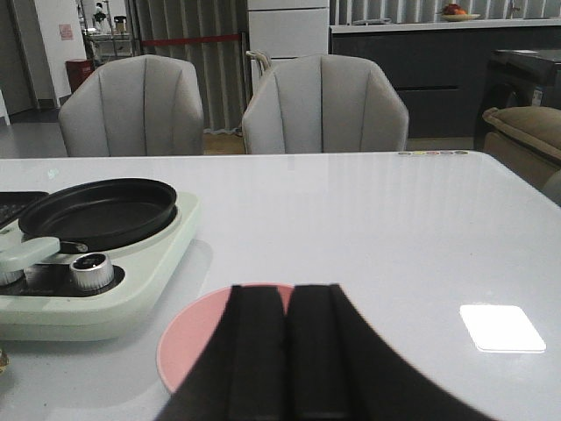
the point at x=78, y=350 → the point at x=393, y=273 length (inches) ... 12.8
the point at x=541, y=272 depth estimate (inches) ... 18.7
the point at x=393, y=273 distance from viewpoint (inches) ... 19.1
